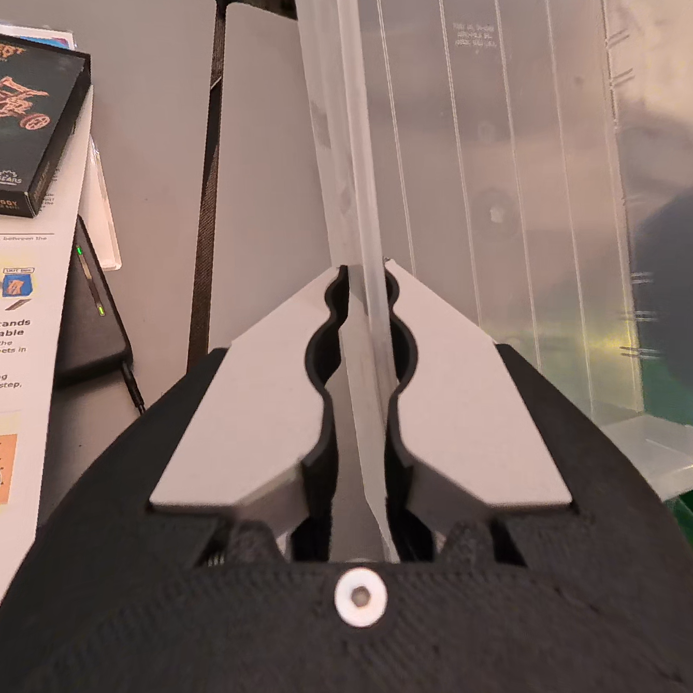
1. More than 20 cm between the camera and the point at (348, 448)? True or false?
True
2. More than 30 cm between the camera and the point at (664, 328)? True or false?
False
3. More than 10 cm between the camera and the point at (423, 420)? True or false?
False
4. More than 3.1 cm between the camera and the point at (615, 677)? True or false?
True
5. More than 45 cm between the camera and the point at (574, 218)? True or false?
False
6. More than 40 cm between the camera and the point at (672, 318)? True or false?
False
